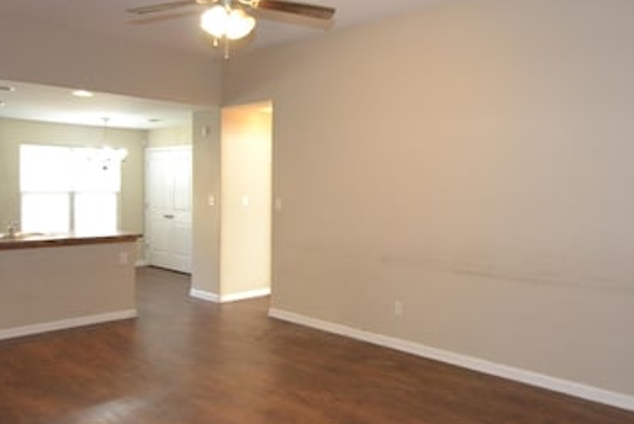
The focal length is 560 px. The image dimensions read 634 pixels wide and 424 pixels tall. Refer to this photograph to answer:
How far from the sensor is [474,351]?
4.37 m

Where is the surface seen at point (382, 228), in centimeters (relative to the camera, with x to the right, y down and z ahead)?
(59, 15, 504)

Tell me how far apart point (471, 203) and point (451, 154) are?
17.3 inches

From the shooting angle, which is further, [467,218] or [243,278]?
[243,278]

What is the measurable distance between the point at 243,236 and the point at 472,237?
3.31 m

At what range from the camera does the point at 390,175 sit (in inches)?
195

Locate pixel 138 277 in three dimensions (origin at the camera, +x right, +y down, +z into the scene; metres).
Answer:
(-2.67, 0.97, 8.72)

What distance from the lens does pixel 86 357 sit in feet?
15.4

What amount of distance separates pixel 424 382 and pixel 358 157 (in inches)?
82.7

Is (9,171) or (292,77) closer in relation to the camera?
(292,77)

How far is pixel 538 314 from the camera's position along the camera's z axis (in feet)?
13.0

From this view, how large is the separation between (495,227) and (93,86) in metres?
4.05

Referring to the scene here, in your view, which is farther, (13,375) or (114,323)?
(114,323)

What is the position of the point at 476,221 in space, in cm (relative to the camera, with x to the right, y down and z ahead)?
(125, 8, 433)

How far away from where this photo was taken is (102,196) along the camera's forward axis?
31.6ft

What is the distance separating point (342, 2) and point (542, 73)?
1.65m

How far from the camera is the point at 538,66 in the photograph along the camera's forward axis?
12.9 feet

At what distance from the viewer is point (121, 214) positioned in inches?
387

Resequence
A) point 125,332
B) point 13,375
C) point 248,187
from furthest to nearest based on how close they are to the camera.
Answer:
1. point 248,187
2. point 125,332
3. point 13,375

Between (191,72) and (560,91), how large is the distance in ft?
13.4

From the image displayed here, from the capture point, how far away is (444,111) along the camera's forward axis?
14.8 feet

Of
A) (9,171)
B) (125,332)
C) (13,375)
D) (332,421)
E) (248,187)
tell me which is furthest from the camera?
(9,171)

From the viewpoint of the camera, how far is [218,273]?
22.2 ft
